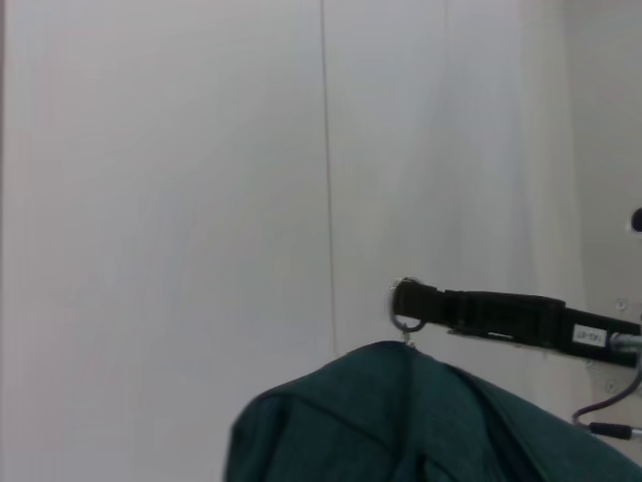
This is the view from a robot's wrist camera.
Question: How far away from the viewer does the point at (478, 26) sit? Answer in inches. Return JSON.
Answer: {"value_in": 44.2}

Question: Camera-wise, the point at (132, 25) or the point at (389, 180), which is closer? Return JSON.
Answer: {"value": "point at (132, 25)"}

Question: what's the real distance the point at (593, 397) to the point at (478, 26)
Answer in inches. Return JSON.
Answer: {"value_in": 37.6}

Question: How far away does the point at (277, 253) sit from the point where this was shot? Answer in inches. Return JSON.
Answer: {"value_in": 24.6}

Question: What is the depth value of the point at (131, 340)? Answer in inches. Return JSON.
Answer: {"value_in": 19.0}

